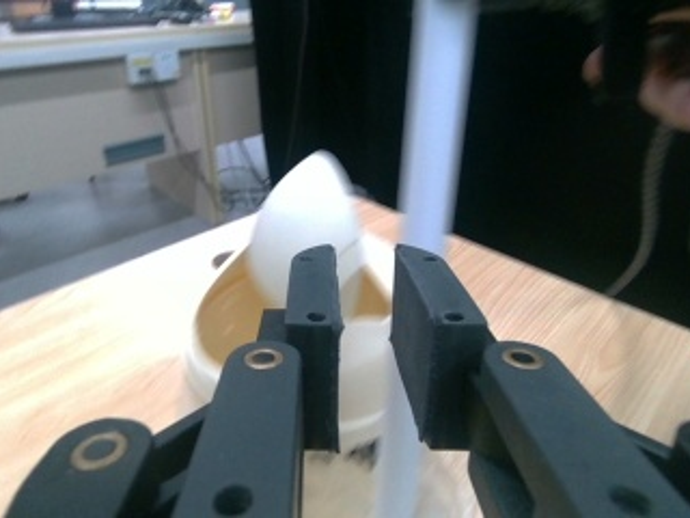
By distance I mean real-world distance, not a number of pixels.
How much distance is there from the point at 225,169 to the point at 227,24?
1.860 ft

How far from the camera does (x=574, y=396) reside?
0.204ft

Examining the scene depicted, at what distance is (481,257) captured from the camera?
0.588 m

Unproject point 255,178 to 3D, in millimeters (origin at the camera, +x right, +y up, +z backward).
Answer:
(-394, 353, -2025)

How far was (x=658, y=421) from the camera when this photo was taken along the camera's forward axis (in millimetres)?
387

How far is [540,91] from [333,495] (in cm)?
91.5

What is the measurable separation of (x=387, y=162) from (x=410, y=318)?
1.392m

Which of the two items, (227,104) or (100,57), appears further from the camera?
(227,104)

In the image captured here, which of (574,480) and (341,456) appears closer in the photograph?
(574,480)

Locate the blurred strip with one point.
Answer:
(434, 130)

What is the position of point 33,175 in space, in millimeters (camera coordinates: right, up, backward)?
(-939, 251, -1344)

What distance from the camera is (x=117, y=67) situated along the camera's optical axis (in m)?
1.388

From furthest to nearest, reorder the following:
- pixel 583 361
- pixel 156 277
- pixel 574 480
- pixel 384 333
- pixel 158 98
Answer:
pixel 158 98 > pixel 156 277 > pixel 583 361 > pixel 384 333 > pixel 574 480

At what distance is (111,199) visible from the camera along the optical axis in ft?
6.777

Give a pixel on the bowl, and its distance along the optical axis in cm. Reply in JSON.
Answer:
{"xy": [225, 314], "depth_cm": 26.1}

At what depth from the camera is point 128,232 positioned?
181.8 centimetres

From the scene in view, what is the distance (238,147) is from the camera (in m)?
1.953

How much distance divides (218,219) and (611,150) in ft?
4.620

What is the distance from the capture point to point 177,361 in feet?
1.363
